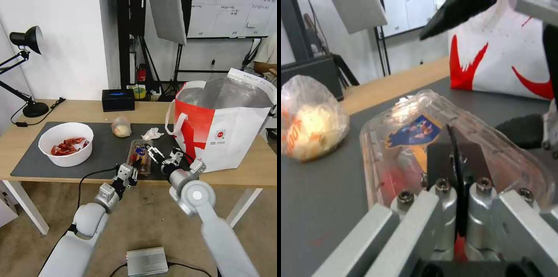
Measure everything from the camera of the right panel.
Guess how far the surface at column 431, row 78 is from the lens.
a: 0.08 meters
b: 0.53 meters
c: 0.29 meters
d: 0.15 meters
b
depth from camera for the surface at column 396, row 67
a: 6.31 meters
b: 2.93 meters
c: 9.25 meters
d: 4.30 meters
b
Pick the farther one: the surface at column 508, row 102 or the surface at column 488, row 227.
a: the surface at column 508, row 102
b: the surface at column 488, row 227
a
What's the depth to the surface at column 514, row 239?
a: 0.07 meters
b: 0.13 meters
a
